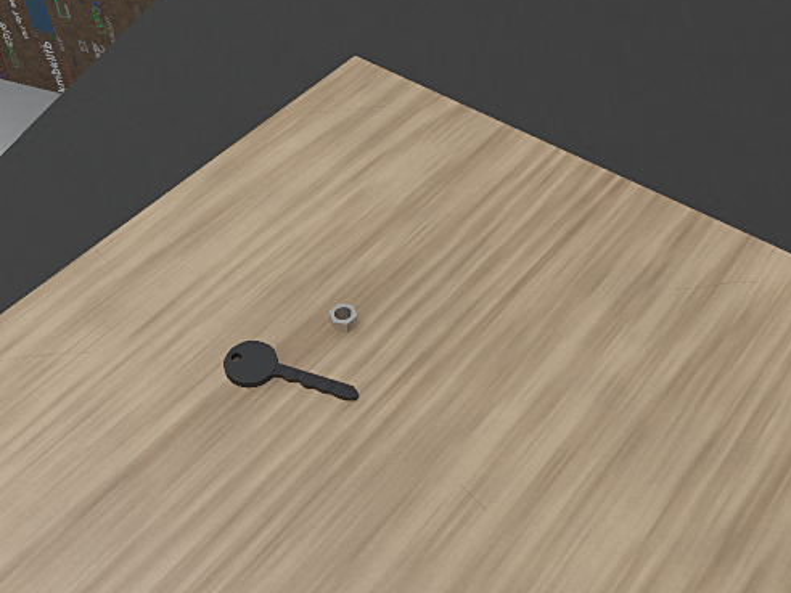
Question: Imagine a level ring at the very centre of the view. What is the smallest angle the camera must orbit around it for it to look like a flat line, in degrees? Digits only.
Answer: 48

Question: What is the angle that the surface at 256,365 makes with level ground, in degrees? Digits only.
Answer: 0

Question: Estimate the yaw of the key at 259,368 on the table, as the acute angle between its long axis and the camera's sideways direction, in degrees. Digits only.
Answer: 12

